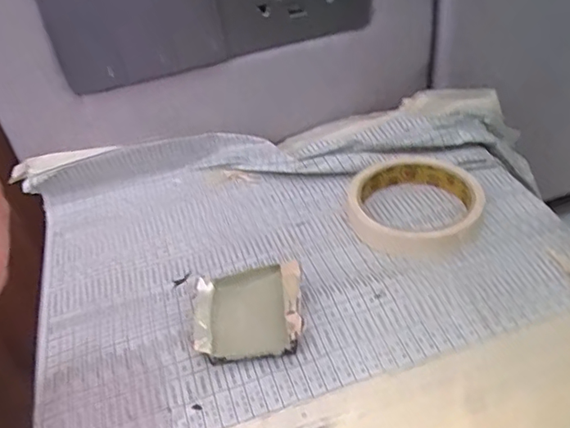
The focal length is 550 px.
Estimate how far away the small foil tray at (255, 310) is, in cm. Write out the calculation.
Endpoints: (193, 318), (303, 318)
Actual span: about 6.3 cm
Span in the image = 303 - 193 = 110 px
Distance from the camera = focal length * actual span / span in the image = 550 * 6.3 / 110 = 31.5 cm
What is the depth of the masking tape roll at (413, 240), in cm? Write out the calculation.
Endpoints: (346, 205), (485, 205)
Actual span: about 9.7 cm
Span in the image = 485 - 346 = 139 px
Distance from the camera = focal length * actual span / span in the image = 550 * 9.7 / 139 = 38.4 cm
